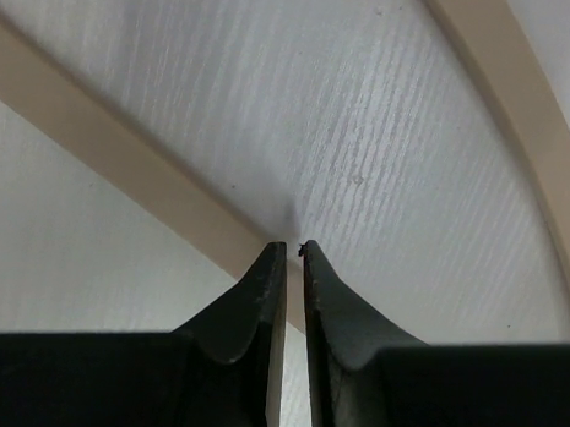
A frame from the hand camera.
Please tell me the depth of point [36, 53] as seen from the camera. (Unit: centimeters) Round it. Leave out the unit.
12

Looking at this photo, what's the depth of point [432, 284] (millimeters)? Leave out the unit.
172

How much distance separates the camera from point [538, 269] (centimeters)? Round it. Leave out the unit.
18

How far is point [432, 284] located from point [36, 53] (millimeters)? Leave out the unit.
144

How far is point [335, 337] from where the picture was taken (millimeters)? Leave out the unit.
78

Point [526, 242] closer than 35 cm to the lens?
yes

